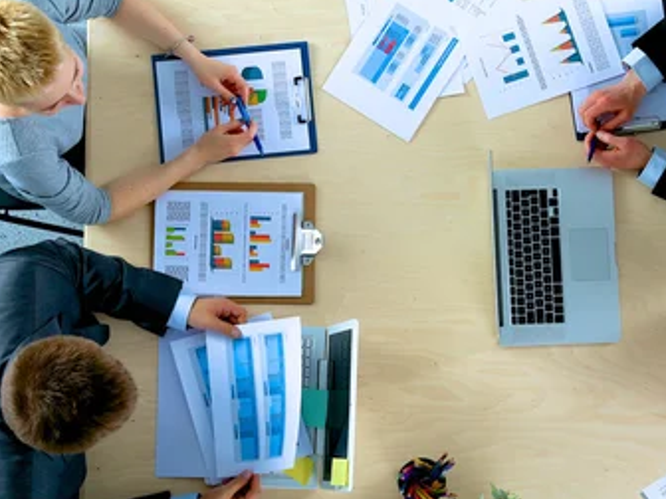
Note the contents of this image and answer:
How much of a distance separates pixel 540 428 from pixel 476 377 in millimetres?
154

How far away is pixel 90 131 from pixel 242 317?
18.6 inches

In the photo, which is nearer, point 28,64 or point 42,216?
point 28,64

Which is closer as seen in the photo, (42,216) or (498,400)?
(498,400)

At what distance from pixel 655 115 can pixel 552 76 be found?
217 millimetres

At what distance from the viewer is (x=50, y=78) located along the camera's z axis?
4.93ft

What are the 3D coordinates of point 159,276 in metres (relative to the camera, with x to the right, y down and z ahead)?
(-0.31, 0.05, 1.63)

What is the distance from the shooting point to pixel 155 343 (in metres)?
1.68

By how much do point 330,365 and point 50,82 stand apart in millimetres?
682

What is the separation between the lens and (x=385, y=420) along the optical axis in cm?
163

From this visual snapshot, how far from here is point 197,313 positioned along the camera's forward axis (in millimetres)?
1613

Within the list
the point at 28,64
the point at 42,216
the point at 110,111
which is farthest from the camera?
the point at 42,216

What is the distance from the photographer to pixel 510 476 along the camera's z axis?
63.0 inches

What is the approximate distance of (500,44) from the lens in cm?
171

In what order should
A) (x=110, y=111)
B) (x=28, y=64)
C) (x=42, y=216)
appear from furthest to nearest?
(x=42, y=216)
(x=110, y=111)
(x=28, y=64)

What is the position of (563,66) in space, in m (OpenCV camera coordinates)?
(0.45, -0.36, 1.70)

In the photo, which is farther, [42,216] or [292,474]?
[42,216]

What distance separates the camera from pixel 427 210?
1.68m

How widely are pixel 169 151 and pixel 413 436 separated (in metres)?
0.72

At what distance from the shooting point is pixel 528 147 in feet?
5.52

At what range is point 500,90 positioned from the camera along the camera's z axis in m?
1.69

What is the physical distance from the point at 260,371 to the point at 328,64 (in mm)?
611

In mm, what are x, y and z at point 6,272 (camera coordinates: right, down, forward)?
(-544, 40, 1532)
